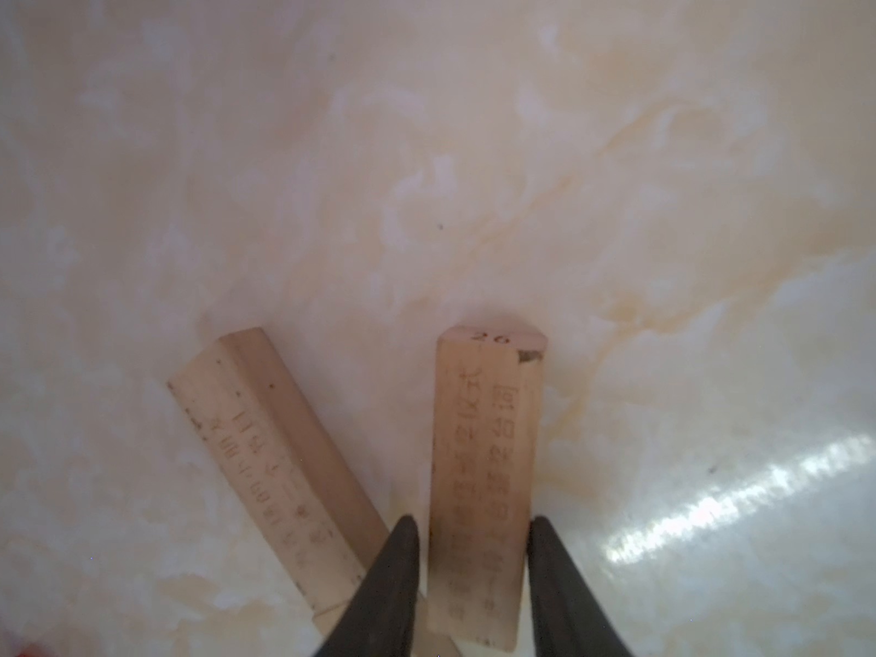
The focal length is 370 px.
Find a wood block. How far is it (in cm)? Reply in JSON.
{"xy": [490, 366], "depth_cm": 7.9}
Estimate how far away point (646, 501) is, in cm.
9.2
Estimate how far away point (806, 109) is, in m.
0.071
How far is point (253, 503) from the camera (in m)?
0.102
